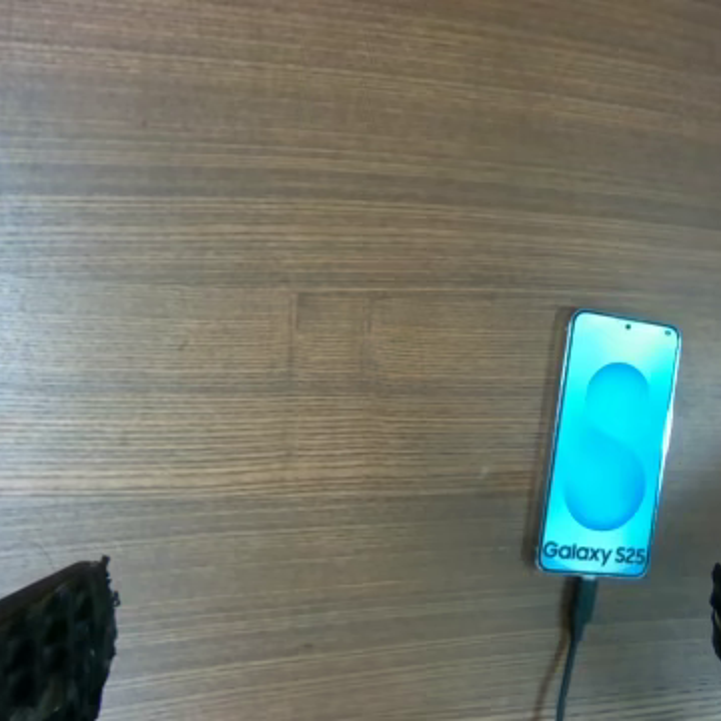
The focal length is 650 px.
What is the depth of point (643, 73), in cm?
37.4
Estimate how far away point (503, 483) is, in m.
0.356
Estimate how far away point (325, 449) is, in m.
0.330
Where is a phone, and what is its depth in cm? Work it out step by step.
Position in the image: (611, 433)
Edge pixels: (591, 575), (627, 320)
Apparent size = sqrt((627 - 591)**2 + (575 - 320)**2) = 258 px
Actual size ~ 14.5 cm
Distance from the camera = focal length * actual size / apparent size = 650 * 14.5 / 258 = 36.5 cm
